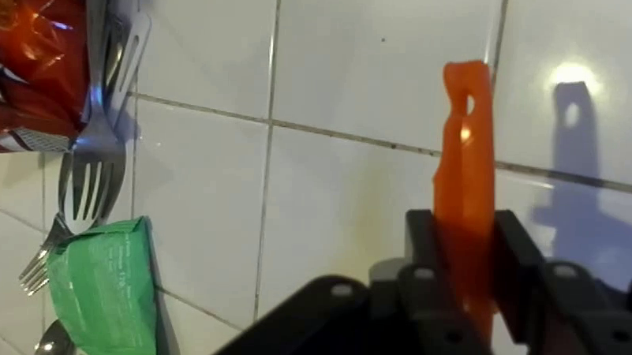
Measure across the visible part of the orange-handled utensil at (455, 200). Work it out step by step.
Physical size ≈ 1.6 cm
Edges: (434, 200), (494, 200)
Apparent size = 494 - 434 = 60 px
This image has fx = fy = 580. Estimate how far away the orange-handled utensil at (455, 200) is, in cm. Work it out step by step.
Distance from the camera = focal length · physical size / apparent size = 580 · 1.6 / 60 = 15.5 cm
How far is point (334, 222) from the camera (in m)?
0.265
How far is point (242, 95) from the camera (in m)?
0.292
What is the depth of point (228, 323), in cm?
31.8
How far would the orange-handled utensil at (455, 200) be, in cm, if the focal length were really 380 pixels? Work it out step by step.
Distance from the camera = focal length · physical size / apparent size = 380 · 1.6 / 60 = 10.1 cm
